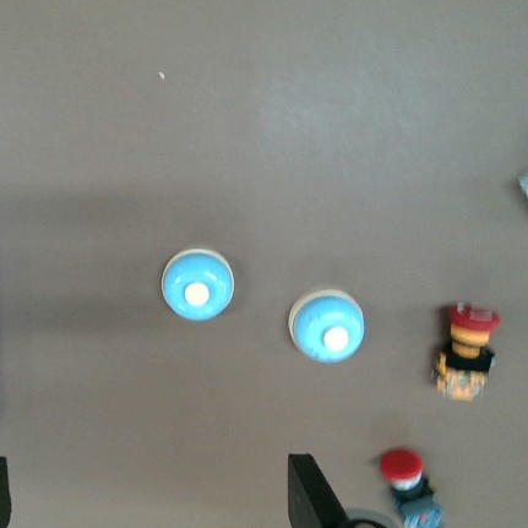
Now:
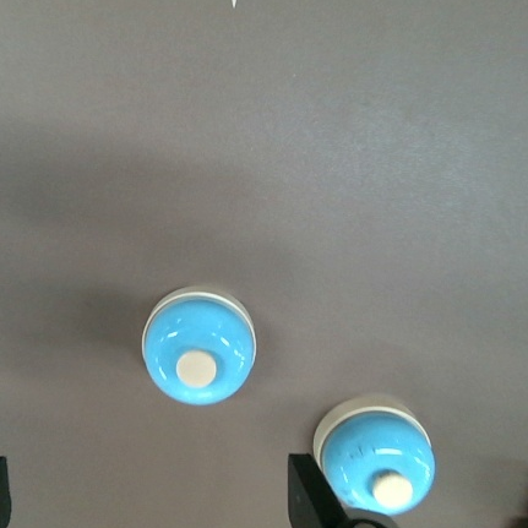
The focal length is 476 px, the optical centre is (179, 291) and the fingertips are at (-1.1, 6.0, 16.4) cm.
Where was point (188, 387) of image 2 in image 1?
[195, 308]
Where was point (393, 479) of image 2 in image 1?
[335, 329]
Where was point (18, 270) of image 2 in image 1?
[77, 269]
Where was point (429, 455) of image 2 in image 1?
[359, 314]
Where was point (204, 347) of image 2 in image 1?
[198, 281]
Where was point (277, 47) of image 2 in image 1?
[195, 94]
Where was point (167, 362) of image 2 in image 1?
[179, 297]
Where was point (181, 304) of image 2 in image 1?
[179, 260]
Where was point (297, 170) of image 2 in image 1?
[227, 162]
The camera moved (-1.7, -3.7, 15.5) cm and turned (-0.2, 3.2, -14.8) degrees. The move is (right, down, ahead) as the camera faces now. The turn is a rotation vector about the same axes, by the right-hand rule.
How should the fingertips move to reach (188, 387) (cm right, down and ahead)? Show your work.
Match in image 1: (195, 308)
Lens distortion: small
With the camera's turn undone = (195, 308) rotated by (0.2, -3.2, 14.8) degrees = (164, 306)
Shift in y = 306 - 387 = -81 px
Pixels from centre = 306 - 291 = 15 px
Depth = (focal length * move down - pixels from centre * move ahead) / shift = (476 * (-3.7) - 15 * 15.5) / (-81) = (-1761.2 - 232.5) / (-81) = -1993.7 / (-81) = 24.6 cm
Right of the camera = (x - centre x) * depth / focal length = (188 - 179) * 24.6 / 476 = 0.5 cm
Down from the camera = (y - centre y) * depth / focal length = (387 - 291) * 24.6 / 476 = 5.0 cm
Offset = (right, down, depth) - fingertips = (0.5, 5.0, 24.6) - (-1.1, 6.0, 16.4) = (1.6, -1.0, 8.2) cm
Between the fingers? no
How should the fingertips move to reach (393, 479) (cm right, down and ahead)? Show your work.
Match in image 1: (335, 329)
Lens distortion: small
With the camera's turn undone = (335, 329) rotated by (0.2, -3.2, 14.8) degrees = (292, 361)
Shift in y = 361 - 479 = -118 px
Pixels from centre = 361 - 291 = 70 px
Depth = (focal length * move down - pixels from centre * move ahead) / shift = (476 * (-3.7) - 70 * 15.5) / (-118) = (-1761.2 - 1085) / (-118) = -2846.2 / (-118) = 24.1 cm
Right of the camera ≈ 11.0 cm
Down from the camera ≈ 9.7 cm
Offset = (right, down, depth) - fingertips = (11.0, 9.7, 24.1) - (-1.1, 6.0, 16.4) = (12.1, 3.7, 7.7) cm
Between the fingers? no
